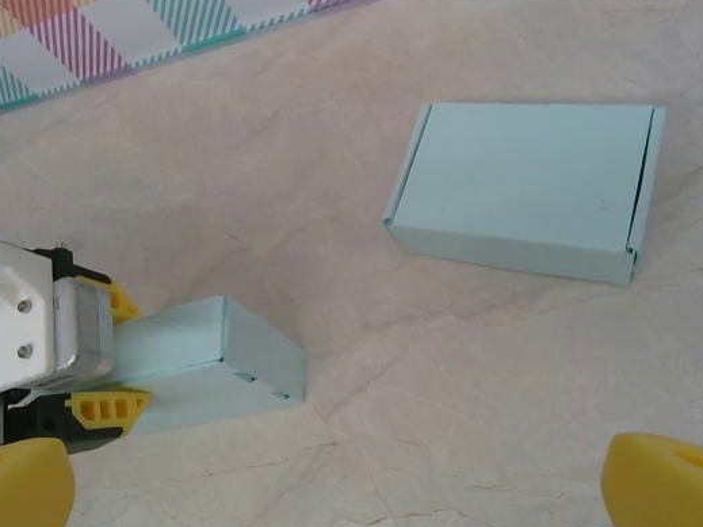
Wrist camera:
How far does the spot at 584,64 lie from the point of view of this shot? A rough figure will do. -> 41cm.
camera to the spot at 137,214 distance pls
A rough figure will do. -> Approximately 52cm.
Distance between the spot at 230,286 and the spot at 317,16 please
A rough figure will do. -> About 31cm, straight-line.
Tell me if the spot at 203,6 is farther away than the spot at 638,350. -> yes
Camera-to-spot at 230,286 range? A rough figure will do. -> About 44cm.
